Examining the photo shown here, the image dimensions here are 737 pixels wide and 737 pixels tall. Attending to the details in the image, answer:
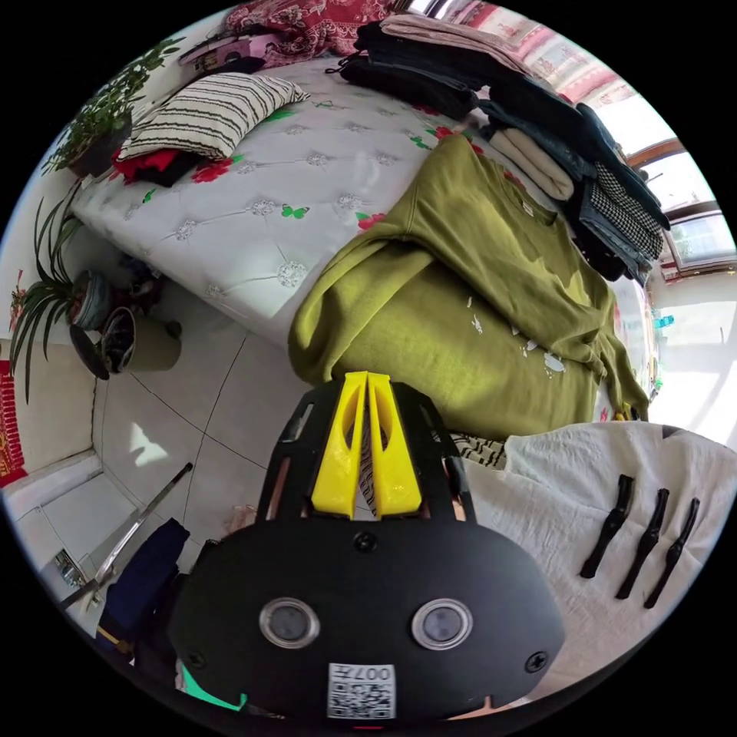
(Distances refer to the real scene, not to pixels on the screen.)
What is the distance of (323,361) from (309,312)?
0.051 metres

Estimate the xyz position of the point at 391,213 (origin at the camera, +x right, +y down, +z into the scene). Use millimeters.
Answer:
(26, -198, 223)

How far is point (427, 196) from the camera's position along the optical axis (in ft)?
0.741

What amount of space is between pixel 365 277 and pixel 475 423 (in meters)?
0.212

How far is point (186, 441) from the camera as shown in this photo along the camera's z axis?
78.3 cm

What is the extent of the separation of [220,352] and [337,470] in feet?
3.431

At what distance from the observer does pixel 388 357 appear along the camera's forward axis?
0.218 meters

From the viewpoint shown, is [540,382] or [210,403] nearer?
[540,382]

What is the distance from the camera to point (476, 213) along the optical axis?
9.60 inches

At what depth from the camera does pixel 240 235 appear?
0.634 ft

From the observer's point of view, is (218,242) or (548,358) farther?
(548,358)

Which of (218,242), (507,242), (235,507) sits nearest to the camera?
(218,242)

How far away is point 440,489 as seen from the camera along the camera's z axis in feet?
0.209

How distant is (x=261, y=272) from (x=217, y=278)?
0.188 ft

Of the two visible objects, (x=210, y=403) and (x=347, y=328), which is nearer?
(x=347, y=328)

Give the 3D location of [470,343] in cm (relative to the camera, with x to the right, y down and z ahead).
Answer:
(12.1, -3.7, 24.4)

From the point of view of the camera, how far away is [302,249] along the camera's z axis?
8.28 inches

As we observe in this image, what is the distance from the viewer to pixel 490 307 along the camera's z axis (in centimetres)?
25.7

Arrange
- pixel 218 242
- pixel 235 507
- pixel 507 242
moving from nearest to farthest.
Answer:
pixel 218 242, pixel 507 242, pixel 235 507

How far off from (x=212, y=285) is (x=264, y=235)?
0.276 ft

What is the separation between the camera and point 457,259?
0.722 feet

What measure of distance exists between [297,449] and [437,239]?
0.835 ft

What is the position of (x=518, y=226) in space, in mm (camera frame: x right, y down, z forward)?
(262, -261, 274)
